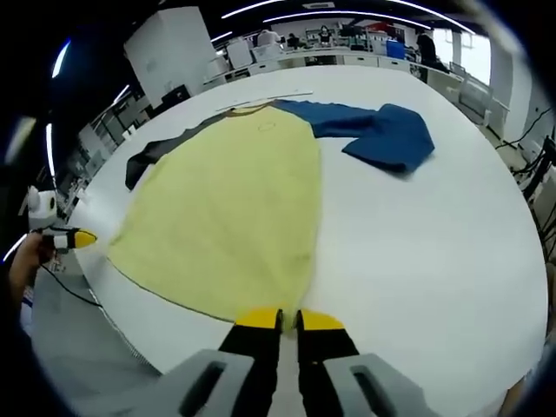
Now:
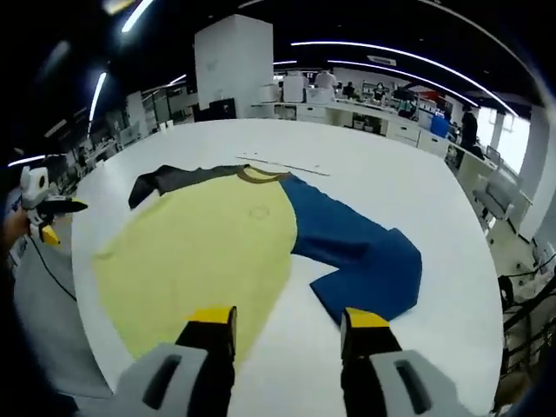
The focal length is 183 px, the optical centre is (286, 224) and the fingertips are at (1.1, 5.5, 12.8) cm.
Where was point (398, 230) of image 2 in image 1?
[391, 104]
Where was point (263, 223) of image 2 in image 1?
[274, 131]
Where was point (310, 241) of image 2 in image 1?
[324, 125]
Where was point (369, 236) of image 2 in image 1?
[370, 114]
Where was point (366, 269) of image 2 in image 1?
[380, 131]
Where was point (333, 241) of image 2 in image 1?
[342, 121]
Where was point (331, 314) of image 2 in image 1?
[373, 164]
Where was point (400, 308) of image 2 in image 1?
[422, 154]
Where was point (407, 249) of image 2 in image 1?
[407, 113]
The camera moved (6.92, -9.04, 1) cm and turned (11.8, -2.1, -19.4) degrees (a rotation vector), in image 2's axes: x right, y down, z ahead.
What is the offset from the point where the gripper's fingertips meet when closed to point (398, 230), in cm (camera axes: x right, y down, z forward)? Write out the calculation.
Same point in image 1: (391, 104)
Lens distortion: too large to triangulate
Depth by eye ≈ 22.6 cm
Right of the camera ≈ 16.0 cm
Down from the camera ≈ 0.9 cm
From the fingertips = (right, down, depth) − fingertips = (16.0, 0.9, 22.6) − (1.1, 5.5, 12.8) = (14.9, -4.6, 9.8) cm
Would closing now pinch that exact spot? no
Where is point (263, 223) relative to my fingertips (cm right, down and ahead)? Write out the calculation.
Same point in image 1: (274, 131)
Lens distortion: too large to triangulate
Depth by eye ≈ 28.5 cm
Right of the camera = (x − centre x) × depth / focal length = (263 − 286) × 28.5 / 183 = -3.6 cm
Down from the camera = (y − centre y) × depth / focal length = (223 − 224) × 28.5 / 183 = -0.2 cm
From the fingertips = (right, down, depth) − fingertips = (-3.6, -0.2, 28.5) − (1.1, 5.5, 12.8) = (-4.7, -5.7, 15.7) cm
Would closing now pinch that exact spot? no
